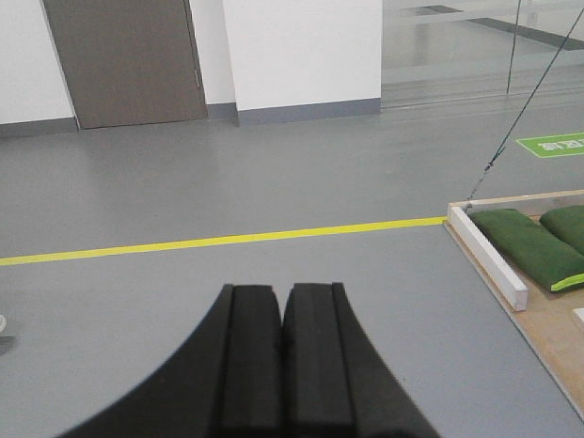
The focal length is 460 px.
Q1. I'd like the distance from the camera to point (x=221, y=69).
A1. Estimated at 3.067 meters.

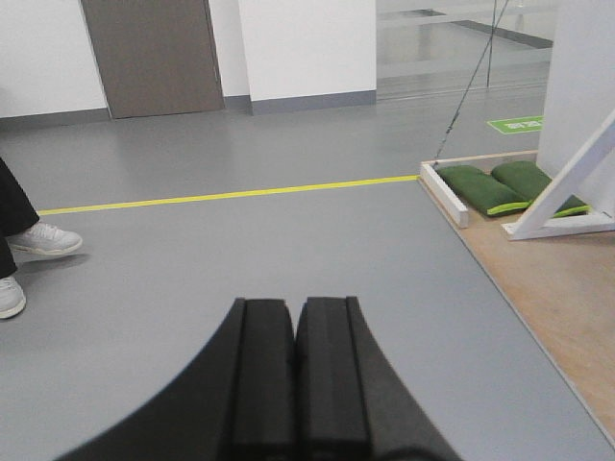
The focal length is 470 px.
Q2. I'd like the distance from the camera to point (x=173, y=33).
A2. Estimated at 3.473 meters.

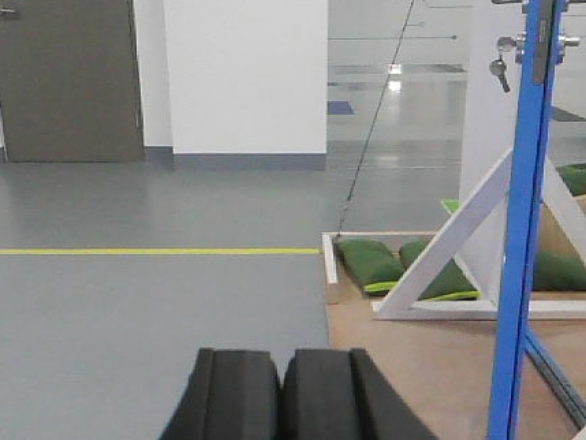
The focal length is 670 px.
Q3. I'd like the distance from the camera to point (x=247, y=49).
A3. Estimated at 3.958 meters.

